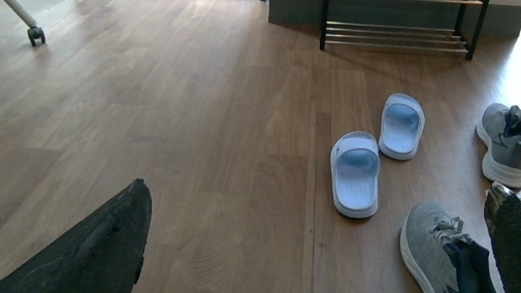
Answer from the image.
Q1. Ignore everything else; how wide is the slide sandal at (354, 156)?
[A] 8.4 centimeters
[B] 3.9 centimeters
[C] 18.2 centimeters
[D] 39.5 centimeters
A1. [A]

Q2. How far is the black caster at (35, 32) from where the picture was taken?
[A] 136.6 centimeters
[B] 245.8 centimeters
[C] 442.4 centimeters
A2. [A]

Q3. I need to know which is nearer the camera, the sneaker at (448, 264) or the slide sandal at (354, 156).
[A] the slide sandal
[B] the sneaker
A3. [B]

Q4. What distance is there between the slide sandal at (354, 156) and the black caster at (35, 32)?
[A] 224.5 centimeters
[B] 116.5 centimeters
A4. [B]

